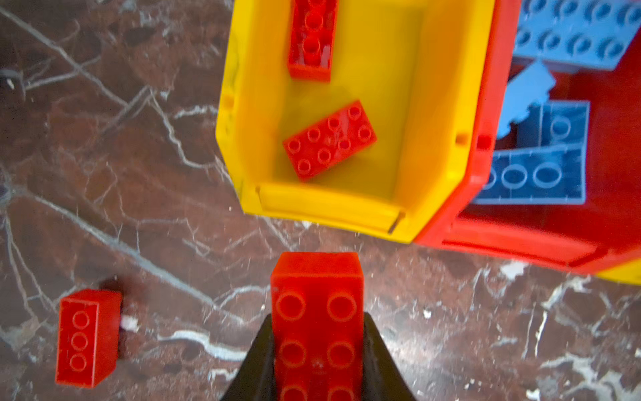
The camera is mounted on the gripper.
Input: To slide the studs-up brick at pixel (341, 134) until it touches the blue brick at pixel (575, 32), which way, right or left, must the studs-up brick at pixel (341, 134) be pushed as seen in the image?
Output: Right.
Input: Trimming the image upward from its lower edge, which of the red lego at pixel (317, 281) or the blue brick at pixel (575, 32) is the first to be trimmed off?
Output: The red lego.
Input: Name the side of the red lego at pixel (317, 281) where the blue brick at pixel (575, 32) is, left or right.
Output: Right.
